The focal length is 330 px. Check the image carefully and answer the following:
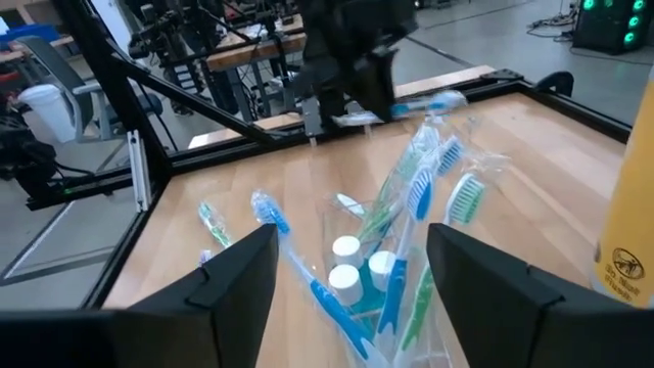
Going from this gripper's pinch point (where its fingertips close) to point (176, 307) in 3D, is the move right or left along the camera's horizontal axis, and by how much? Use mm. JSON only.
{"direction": "left", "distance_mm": 36}

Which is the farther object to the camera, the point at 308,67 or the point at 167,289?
the point at 308,67

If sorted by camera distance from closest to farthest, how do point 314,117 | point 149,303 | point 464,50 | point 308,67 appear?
point 149,303 → point 308,67 → point 314,117 → point 464,50

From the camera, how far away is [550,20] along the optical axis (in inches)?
150.26

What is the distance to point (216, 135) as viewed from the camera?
2.625 ft

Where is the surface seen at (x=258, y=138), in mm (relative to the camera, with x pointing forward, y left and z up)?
(641, 130, 83)

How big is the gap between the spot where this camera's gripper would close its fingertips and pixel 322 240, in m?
0.311

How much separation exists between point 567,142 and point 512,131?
0.078 metres

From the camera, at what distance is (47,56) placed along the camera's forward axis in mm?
2178

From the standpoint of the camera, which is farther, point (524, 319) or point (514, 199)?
point (514, 199)

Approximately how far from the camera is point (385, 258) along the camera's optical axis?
0.241 metres

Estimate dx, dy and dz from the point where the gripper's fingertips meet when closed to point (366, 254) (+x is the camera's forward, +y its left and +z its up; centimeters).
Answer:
(15.3, -2.2, -3.9)

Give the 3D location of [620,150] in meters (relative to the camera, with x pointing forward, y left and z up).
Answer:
(0.436, -0.392, 0.041)

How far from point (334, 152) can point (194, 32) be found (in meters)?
1.661

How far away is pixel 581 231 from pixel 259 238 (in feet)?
1.256

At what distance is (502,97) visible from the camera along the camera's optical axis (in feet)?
2.082

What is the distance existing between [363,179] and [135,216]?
0.385 metres

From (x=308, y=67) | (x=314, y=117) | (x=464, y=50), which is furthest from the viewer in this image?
(x=464, y=50)

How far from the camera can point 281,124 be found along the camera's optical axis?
2.477ft

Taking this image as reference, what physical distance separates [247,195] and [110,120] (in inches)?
88.71

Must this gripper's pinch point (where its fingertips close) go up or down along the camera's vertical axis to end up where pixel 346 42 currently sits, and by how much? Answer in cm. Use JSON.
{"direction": "up", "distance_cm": 16.3}

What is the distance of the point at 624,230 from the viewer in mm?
238

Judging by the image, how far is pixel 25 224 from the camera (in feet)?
7.964

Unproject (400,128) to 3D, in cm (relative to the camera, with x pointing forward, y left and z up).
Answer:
(62.1, -14.0, 10.0)

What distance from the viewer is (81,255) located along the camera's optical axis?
1.953 meters

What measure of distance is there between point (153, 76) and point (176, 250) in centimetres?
30.8
